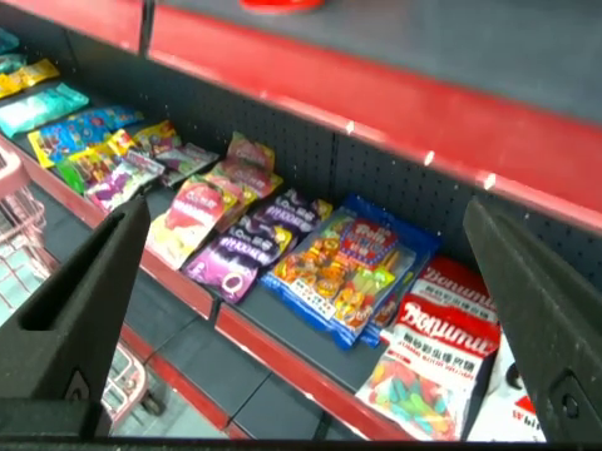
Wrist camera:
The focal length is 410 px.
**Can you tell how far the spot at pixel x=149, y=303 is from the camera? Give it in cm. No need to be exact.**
The spot at pixel x=149, y=303 sits about 109 centimetres away.

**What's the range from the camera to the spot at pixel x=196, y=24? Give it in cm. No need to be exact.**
29 centimetres or so.

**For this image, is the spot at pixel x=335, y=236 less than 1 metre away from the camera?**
yes

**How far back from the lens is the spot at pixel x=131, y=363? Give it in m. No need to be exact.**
I'd say 0.97 metres.

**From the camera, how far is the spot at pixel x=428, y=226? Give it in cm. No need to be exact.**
The depth is 69 centimetres.

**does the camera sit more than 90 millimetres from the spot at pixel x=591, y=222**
yes

